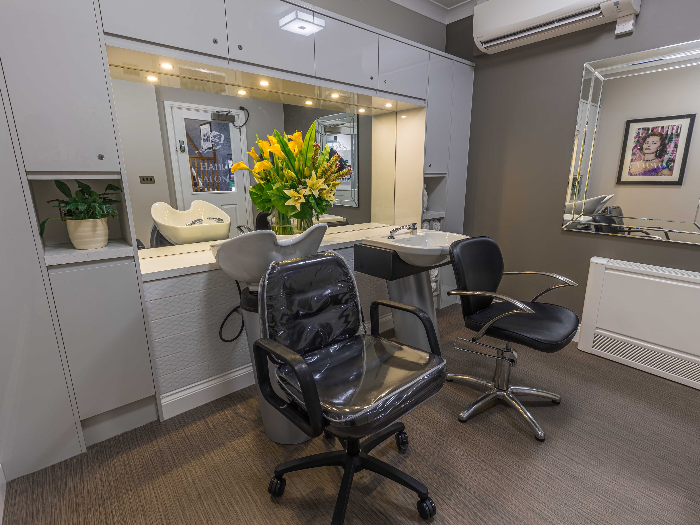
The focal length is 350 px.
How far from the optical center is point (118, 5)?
4.73 feet

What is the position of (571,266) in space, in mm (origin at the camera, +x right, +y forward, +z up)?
(1716, 2727, -35)

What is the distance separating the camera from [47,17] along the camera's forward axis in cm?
132

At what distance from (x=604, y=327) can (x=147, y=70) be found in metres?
3.23

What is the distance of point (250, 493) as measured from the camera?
145cm

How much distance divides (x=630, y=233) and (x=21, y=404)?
11.6 feet

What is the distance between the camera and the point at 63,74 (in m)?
1.38

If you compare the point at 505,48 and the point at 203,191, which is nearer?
the point at 203,191

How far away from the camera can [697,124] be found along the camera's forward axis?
2100 millimetres

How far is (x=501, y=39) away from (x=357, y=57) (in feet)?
4.08

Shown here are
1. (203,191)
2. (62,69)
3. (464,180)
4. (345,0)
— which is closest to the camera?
(62,69)

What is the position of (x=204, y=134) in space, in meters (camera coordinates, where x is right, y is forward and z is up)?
(-0.85, 2.05, 0.75)

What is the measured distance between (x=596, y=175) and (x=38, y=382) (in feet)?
11.3

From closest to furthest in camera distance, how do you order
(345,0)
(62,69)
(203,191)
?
(62,69) → (203,191) → (345,0)

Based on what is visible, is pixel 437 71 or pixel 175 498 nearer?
pixel 175 498

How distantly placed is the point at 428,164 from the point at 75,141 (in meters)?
2.30

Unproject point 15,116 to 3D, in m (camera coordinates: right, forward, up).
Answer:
(-1.25, 1.32, 0.54)

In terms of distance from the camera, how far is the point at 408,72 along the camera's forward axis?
257 centimetres

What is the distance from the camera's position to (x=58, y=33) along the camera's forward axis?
134 cm

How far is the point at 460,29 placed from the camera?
3.11 metres

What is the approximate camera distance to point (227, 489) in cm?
148

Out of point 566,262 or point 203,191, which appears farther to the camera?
point 566,262

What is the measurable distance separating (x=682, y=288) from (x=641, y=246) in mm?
387
